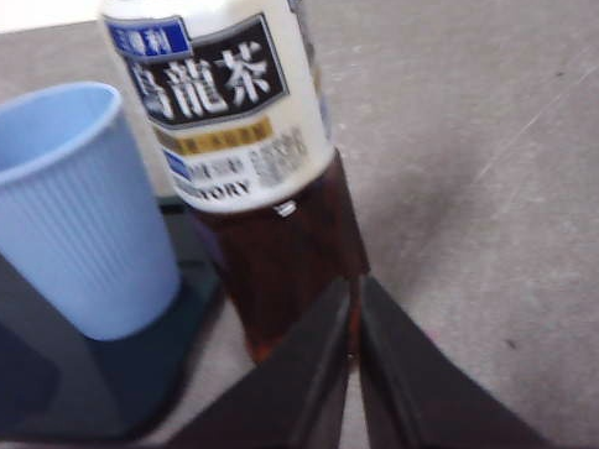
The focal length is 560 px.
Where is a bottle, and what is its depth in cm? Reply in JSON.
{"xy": [206, 21], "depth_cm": 16.0}
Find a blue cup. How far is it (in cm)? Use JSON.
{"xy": [46, 172], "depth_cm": 21.8}
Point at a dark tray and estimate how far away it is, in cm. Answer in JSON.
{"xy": [26, 379], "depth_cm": 26.3}
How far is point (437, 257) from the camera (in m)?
0.29
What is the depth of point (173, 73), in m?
0.17
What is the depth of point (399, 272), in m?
0.28
